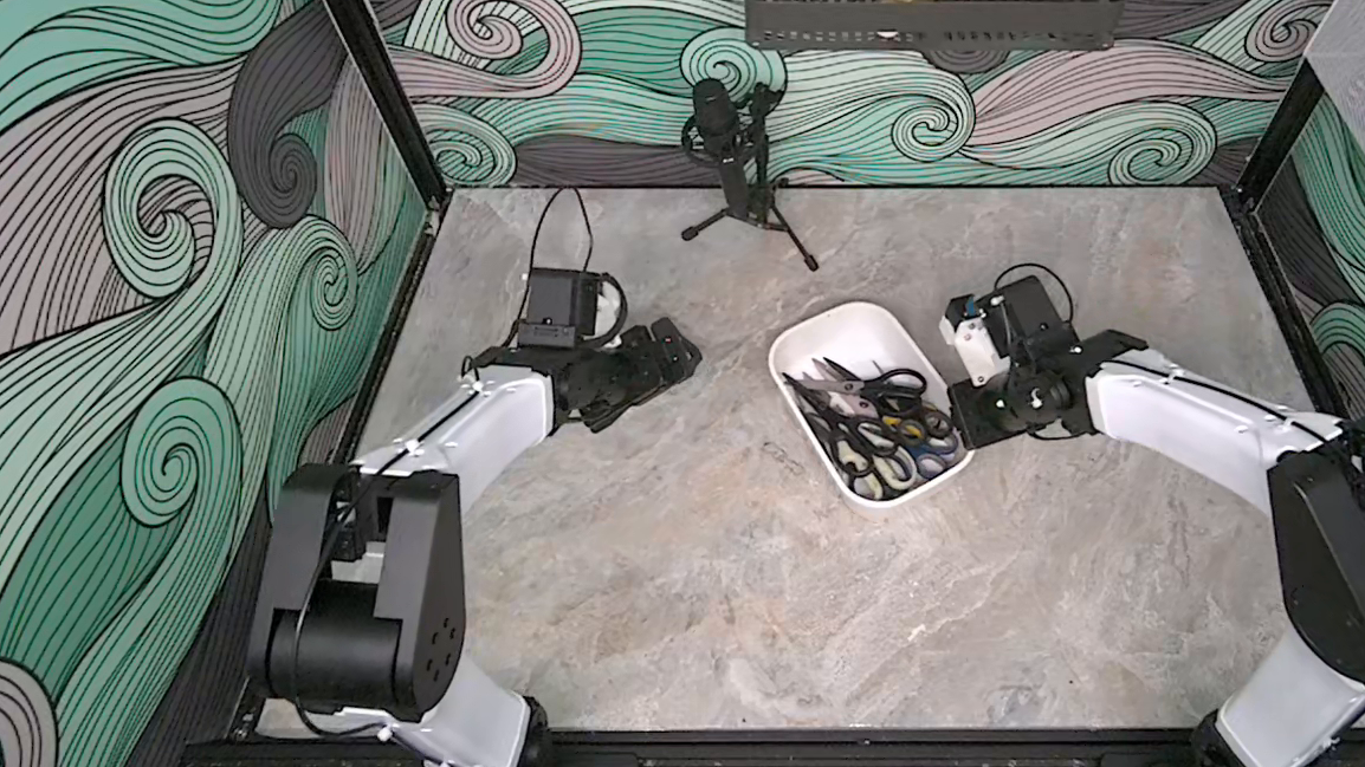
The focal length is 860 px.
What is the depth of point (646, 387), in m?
0.834
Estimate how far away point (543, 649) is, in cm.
83.7
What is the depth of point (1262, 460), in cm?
51.2
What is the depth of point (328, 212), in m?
1.019
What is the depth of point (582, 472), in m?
0.958
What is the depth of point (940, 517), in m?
0.925
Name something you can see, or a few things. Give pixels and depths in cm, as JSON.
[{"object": "black microphone on tripod", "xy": [729, 124], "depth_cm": 98.2}]
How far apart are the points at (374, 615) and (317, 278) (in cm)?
65.1
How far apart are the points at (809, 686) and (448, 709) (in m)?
0.380
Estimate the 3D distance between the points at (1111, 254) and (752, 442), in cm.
55.2
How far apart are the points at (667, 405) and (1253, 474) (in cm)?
65.7
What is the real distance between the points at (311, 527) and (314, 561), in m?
0.554
